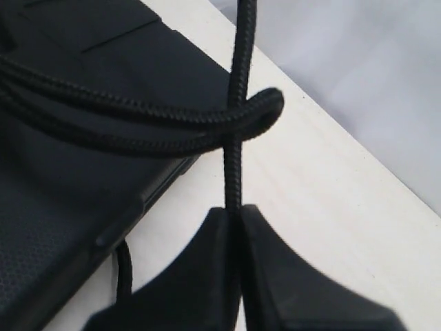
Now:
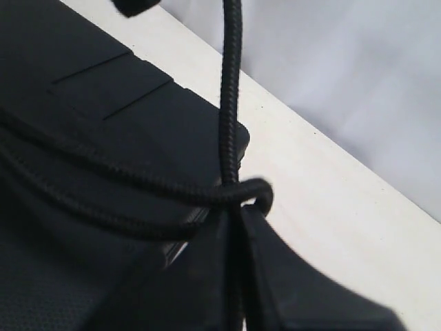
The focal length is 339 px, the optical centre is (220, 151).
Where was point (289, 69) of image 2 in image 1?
[283, 27]
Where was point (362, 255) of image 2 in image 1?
[340, 219]
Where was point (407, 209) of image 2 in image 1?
[386, 179]
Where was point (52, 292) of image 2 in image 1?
[17, 230]
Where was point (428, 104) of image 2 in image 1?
[421, 75]
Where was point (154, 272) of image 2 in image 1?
[132, 217]
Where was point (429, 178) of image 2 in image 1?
[411, 150]
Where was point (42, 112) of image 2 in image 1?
[11, 36]
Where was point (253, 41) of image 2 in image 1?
out of view
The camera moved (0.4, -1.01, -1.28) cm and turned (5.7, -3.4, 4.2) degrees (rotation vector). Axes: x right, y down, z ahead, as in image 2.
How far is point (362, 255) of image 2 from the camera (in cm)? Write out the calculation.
Match in image 1: (340, 219)
Lens distortion: small
With the camera's turn undone = (340, 219) rotated by (-5.7, 3.4, -4.2) degrees = (373, 247)
Parallax in x = 373 - 362 = 11 px
Pixels from centre = 373 - 220 = 153 px
Depth = (focal length · move right - pixels from centre · move ahead) / parallax = (339 · 0.4 - 153 · (-1.28)) / 11 = (135.6 - (-195.84)) / 11 = 331.44 / 11 = 30.1 cm
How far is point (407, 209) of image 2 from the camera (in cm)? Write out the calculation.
Match in image 1: (386, 179)
Lens distortion: small
With the camera's turn undone = (386, 179) rotated by (-5.7, 3.4, -4.2) degrees = (417, 201)
Parallax in x = 417 - 407 = 10 px
Pixels from centre = 417 - 220 = 197 px
Depth = (focal length · move right - pixels from centre · move ahead) / parallax = (339 · 0.4 - 197 · (-1.28)) / 10 = (135.6 - (-252.16)) / 10 = 387.76 / 10 = 38.8 cm
